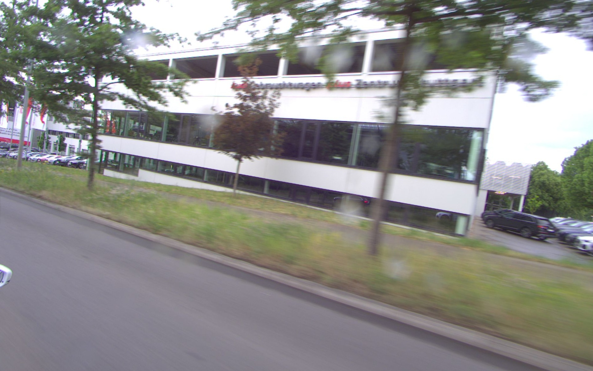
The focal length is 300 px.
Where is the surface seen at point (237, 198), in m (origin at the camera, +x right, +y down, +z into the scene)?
(-3.54, 0.23, 17.90)

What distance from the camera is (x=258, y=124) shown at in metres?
17.3

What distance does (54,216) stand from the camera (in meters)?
8.36

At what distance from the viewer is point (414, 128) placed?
566 cm

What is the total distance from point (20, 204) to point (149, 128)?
3402 cm

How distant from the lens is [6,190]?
1172cm

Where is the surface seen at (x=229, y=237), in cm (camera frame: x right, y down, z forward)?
(-147, 92, 660)

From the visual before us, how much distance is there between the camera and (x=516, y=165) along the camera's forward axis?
48683 mm

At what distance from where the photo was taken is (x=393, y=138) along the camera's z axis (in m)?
5.82

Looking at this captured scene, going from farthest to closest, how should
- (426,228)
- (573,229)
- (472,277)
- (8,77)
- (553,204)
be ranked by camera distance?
1. (553,204)
2. (573,229)
3. (8,77)
4. (426,228)
5. (472,277)

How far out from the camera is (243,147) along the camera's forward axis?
53.7ft

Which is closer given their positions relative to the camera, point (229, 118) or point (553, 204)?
point (229, 118)

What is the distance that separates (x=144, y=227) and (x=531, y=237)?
84.8 ft

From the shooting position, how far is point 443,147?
69.1 feet

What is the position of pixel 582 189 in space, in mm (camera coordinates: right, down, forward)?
(51814, -708, 55547)

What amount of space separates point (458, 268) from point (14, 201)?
13047 millimetres

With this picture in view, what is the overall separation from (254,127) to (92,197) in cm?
978

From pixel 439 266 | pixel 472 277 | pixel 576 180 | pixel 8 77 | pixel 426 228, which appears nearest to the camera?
pixel 472 277

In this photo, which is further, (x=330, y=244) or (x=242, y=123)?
(x=242, y=123)

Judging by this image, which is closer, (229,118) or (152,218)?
(152,218)

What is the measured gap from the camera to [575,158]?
60501 millimetres

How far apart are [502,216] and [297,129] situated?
696 inches

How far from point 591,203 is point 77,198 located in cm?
8268
